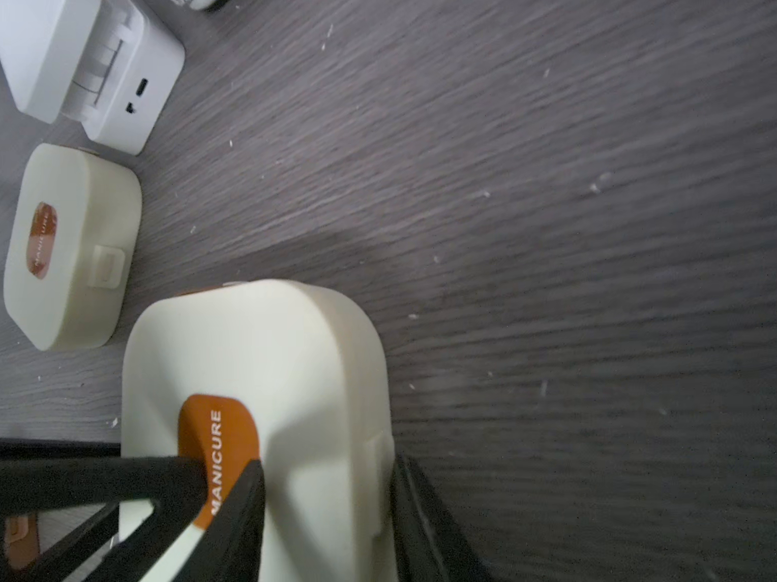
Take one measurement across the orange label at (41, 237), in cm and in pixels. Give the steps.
True span ≈ 4.0 cm
Edges: (34, 275), (48, 204)
Span in pixels = sqrt((48 - 34)^2 + (275 - 204)^2) = 72 px
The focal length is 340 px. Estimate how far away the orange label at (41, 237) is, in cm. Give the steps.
Distance from the camera = focal length * true span / span in pixels = 340 * 4.0 / 72 = 18.9 cm
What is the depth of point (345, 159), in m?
0.122
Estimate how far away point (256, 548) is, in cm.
6.5
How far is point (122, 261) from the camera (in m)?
0.188
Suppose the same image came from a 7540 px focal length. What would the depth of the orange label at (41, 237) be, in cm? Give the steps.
Distance from the camera = focal length * true span / span in pixels = 7540 * 4.0 / 72 = 418.9 cm
